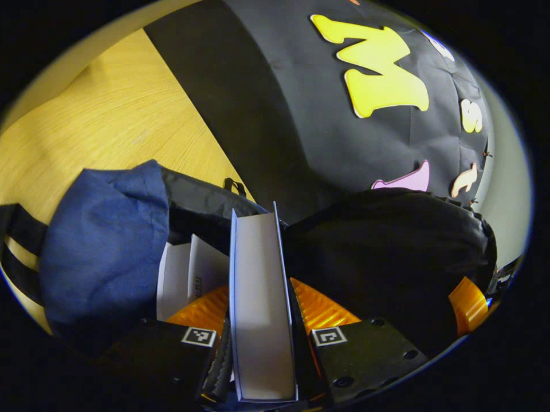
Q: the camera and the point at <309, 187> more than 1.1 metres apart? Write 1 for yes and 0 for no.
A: 0
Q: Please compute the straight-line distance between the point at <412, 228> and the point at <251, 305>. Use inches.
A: 7 inches
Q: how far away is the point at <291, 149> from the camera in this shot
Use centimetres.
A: 43 centimetres
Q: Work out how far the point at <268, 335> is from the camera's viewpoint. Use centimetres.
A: 9 centimetres
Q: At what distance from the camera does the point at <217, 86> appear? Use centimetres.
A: 28 centimetres
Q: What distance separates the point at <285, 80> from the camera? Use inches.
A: 11 inches
